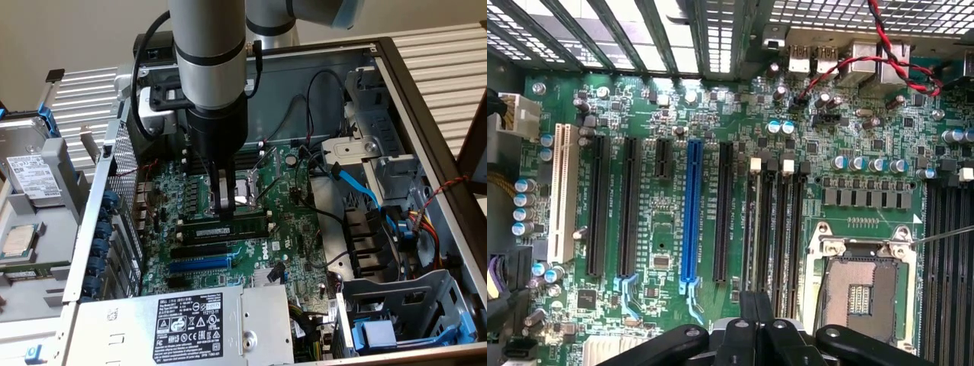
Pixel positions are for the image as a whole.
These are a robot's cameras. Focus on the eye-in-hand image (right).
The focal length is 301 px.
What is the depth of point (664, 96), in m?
0.201
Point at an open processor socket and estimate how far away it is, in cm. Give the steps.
Location: (864, 286)
Edge pixels: (804, 284), (915, 289)
Span in the image = √((915 − 804)² + (289 − 284)²) = 111 px
True span ≈ 7.8 cm
Depth = focal length × true span / span in the image = 301 × 7.8 / 111 = 21.2 cm
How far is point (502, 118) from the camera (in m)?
0.166
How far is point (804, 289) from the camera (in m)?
0.201
